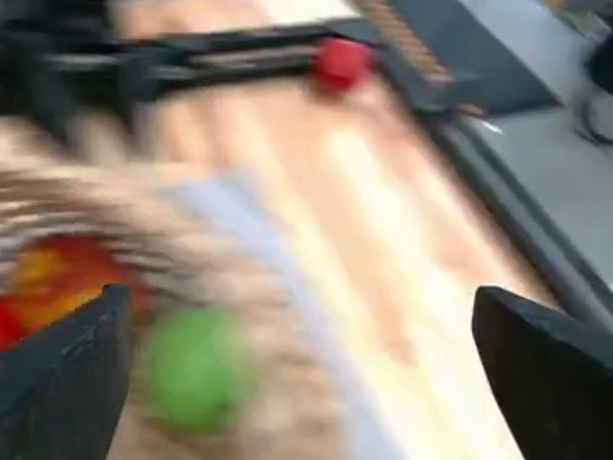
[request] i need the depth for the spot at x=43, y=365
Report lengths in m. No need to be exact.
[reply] 0.07 m.
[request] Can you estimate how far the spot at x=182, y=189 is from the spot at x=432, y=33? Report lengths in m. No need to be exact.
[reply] 2.22 m.
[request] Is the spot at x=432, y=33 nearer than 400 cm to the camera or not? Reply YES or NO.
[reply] YES.
